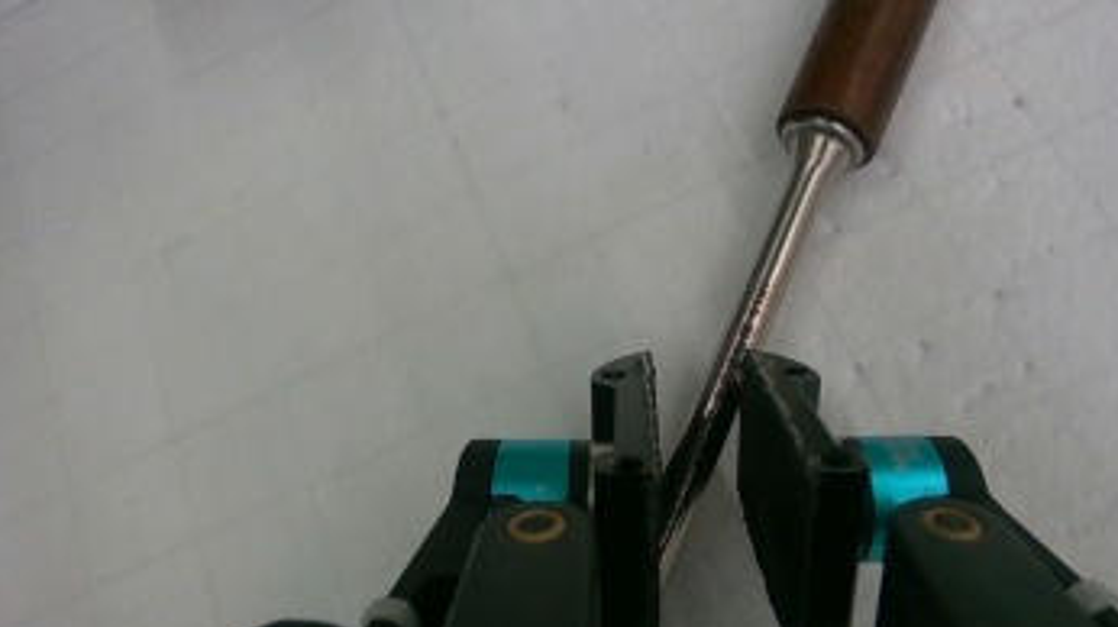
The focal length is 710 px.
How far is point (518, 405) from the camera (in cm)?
12.4
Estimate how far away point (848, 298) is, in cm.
11.9
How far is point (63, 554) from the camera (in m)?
0.133
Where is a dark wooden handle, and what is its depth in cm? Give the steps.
Position in the image: (867, 40)
Edges: (808, 45), (904, 83)
Apparent size = √((904 - 808)² + (83 - 45)²) = 103 px
Physical size ≈ 1.7 cm
Distance from the camera = focal length · physical size / apparent size = 710 · 1.7 / 103 = 11.7 cm
